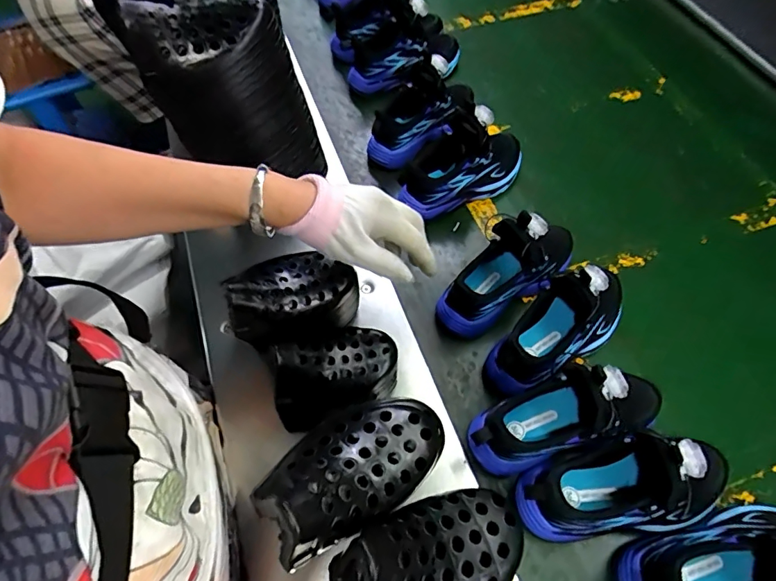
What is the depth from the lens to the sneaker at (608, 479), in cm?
43.9
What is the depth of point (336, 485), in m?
0.299
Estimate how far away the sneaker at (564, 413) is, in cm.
46.9
